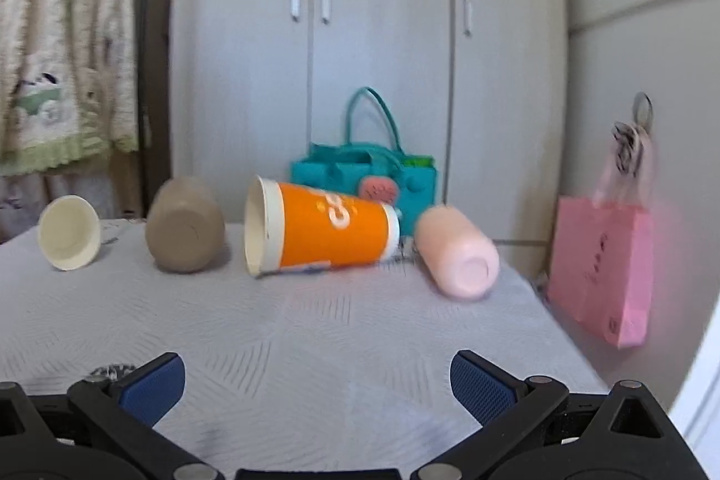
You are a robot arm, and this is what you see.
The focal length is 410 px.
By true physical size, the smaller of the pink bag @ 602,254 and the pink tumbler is the pink tumbler.
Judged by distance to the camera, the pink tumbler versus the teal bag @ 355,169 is closer.
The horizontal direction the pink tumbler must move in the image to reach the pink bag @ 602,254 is right.
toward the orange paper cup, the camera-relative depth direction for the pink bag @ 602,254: closer
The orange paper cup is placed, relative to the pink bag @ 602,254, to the left in this shot.
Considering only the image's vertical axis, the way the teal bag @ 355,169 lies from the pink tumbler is up.
